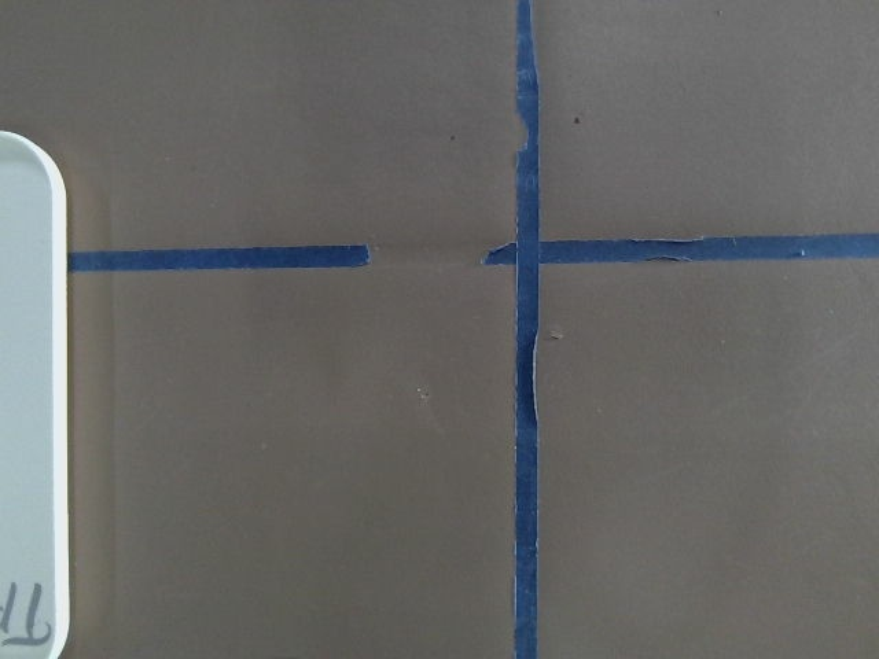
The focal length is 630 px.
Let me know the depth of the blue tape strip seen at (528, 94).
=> approx. 28.1 centimeters
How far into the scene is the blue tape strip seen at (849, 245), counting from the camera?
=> approx. 26.3 centimeters
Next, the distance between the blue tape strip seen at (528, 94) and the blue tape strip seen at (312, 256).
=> approx. 12.1 centimeters
